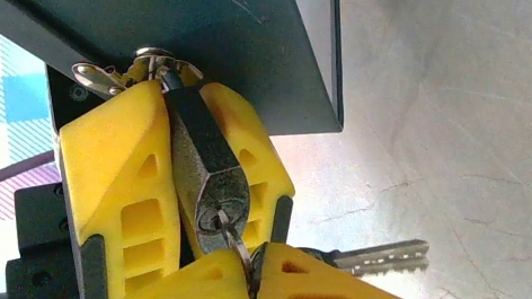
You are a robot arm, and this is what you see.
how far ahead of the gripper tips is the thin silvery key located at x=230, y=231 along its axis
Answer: 1.1 cm.
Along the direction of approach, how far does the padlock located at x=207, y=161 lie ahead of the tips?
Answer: 0.9 cm.
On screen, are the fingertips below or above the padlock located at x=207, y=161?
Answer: Below.
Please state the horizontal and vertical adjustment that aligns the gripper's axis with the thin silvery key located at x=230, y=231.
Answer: 0.5 cm left, then 0.2 cm up.
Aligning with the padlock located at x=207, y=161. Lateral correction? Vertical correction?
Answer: 0.9 cm left, then 2.2 cm up.
